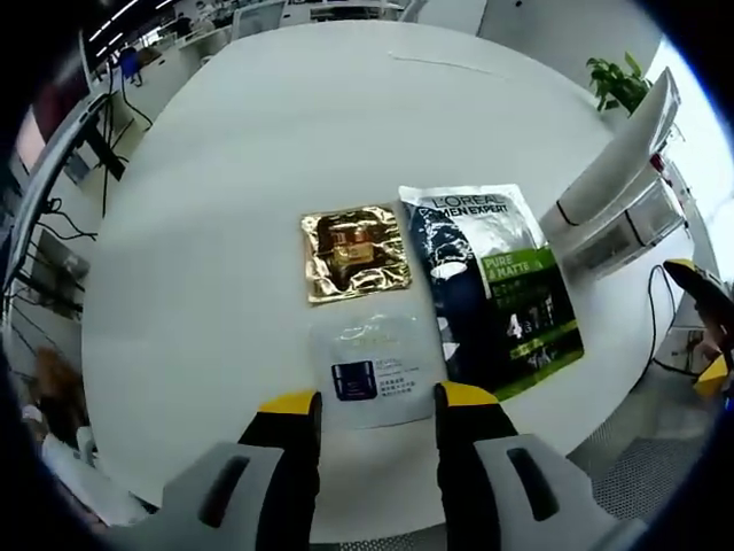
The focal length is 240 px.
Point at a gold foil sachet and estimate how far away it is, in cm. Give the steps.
Position in the image: (356, 249)
Endpoints: (306, 260), (403, 246)
Apparent size = √((403 − 306)² + (260 − 246)²) = 98 px
Actual size ≈ 6.3 cm
Distance from the camera = focal length × actual size / apparent size = 240 × 6.3 / 98 = 15.4 cm
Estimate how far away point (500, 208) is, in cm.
17.0
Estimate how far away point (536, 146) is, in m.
0.226
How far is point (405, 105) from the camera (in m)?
0.227
